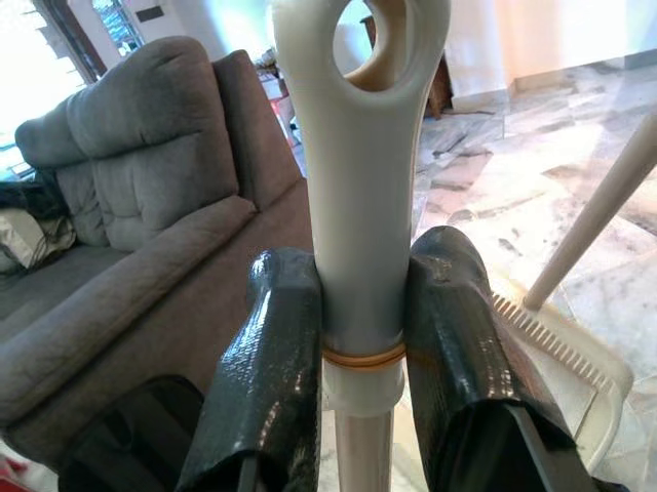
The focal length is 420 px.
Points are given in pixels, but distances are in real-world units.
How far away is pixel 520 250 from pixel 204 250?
2.997 ft

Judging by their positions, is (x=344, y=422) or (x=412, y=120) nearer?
(x=412, y=120)

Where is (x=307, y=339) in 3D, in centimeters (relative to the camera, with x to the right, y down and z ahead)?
(-0.4, 1.6, 7.1)

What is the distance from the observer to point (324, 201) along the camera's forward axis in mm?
78

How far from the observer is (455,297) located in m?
0.08

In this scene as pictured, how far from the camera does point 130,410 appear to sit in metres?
0.81

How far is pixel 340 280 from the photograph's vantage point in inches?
3.39

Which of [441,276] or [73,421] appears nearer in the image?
[441,276]

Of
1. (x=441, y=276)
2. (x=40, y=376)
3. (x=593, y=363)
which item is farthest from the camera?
(x=40, y=376)

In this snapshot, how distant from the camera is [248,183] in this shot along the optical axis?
3.488 feet

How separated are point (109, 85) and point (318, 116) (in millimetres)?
1162

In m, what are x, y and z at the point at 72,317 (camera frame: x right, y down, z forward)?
(-0.505, 0.143, 0.817)

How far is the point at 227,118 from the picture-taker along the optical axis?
40.32 inches

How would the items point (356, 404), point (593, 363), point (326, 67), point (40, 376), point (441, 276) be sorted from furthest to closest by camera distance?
point (40, 376)
point (593, 363)
point (356, 404)
point (441, 276)
point (326, 67)

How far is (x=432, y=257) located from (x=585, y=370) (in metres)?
0.40

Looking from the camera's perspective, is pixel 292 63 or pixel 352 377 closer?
pixel 292 63

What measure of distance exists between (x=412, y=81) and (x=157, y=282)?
88.8 centimetres

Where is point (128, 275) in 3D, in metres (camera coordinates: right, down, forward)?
(-0.418, 0.064, 0.868)

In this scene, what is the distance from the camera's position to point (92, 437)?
788 mm

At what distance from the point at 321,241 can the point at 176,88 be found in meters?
0.97

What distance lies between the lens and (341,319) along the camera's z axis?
92mm

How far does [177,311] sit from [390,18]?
91.1cm

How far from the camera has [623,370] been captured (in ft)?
1.29
